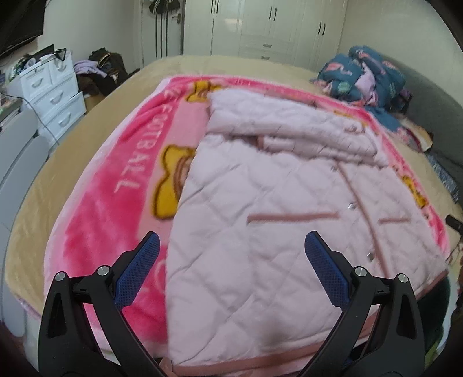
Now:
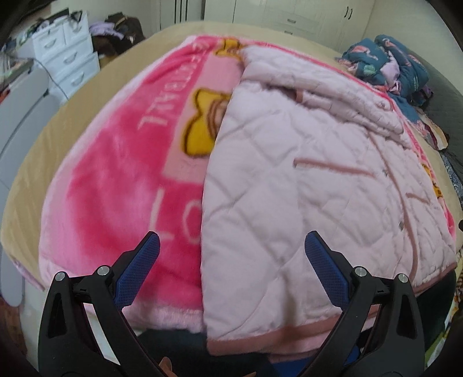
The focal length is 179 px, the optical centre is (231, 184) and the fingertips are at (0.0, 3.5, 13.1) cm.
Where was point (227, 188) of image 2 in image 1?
[184, 252]
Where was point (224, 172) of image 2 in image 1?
[183, 237]
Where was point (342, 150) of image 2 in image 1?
[301, 195]
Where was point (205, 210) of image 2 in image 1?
[167, 272]
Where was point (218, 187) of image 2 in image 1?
[178, 251]
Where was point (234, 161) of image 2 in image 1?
[192, 226]
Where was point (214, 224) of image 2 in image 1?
[173, 283]
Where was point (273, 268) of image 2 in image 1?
[223, 315]
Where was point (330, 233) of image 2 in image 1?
[279, 282]
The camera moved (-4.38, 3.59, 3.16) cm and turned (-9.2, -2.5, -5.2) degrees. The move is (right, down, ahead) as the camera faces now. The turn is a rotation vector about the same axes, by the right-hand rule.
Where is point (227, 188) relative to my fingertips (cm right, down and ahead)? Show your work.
Same point in image 1: (184, 252)
Lens distortion: too large to triangulate
Estimated depth ≈ 15.7 cm
Right of the camera = (x - centre x) × depth / focal length = (227 - 231) × 15.7 / 179 = -0.4 cm
Down from the camera = (y - centre y) × depth / focal length = (188 - 184) × 15.7 / 179 = 0.4 cm
From the fingertips = (right, down, depth) - fingertips = (-0.4, 0.4, 15.7) - (0.0, 3.5, 13.1) = (-0.4, -3.1, 2.6) cm
Between the fingers? no
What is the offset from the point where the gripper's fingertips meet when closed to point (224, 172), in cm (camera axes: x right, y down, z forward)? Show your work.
Same point in image 1: (183, 237)
Lens distortion: too large to triangulate
Estimated depth ≈ 17.0 cm
Right of the camera = (x - centre x) × depth / focal length = (224 - 231) × 17.0 / 179 = -0.7 cm
Down from the camera = (y - centre y) × depth / focal length = (172 - 184) × 17.0 / 179 = -1.1 cm
From the fingertips = (right, down, depth) - fingertips = (-0.7, -1.1, 17.0) - (0.0, 3.5, 13.1) = (-0.7, -4.6, 3.9) cm
Between the fingers? no
